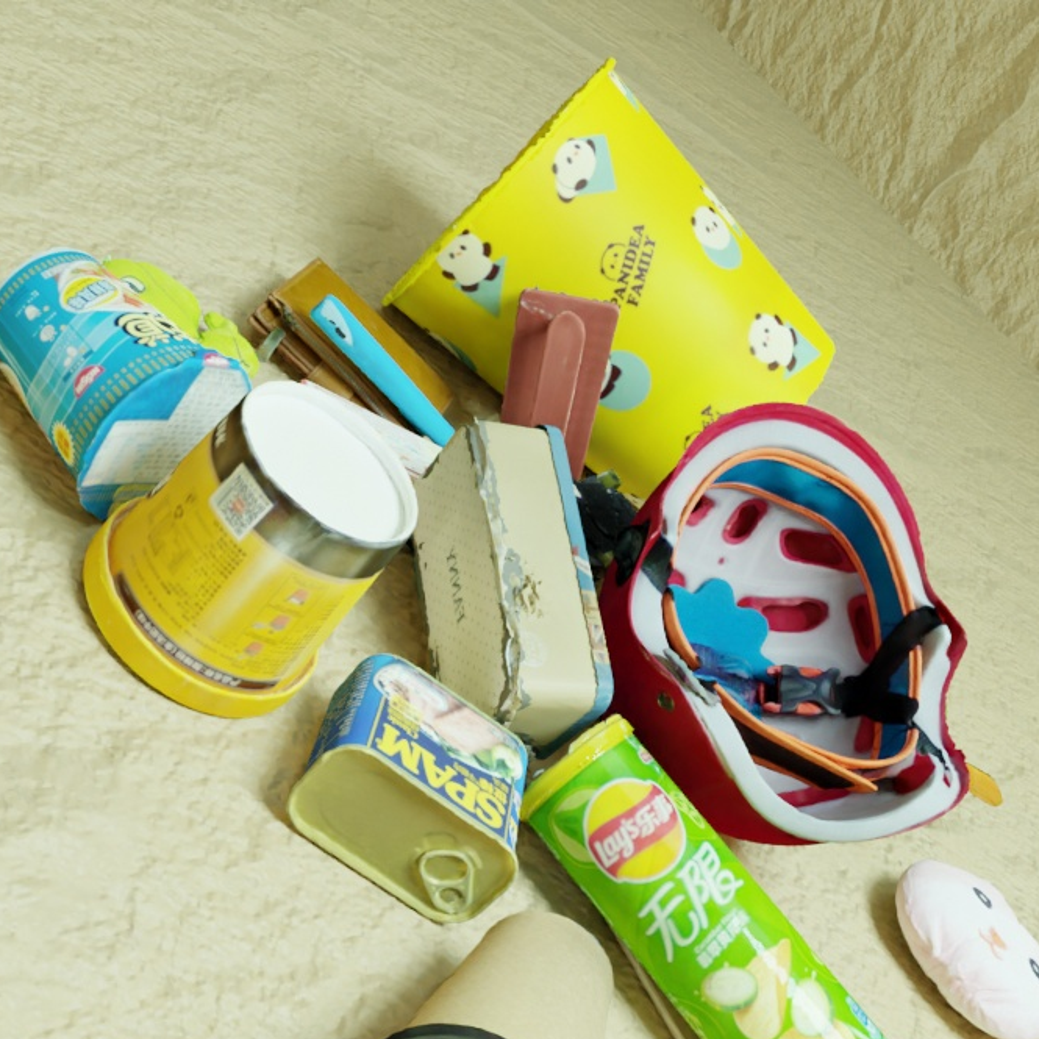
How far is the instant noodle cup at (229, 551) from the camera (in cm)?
64.2
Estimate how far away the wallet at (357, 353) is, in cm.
90.8
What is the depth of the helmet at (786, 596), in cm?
79.8
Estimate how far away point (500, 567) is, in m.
0.714
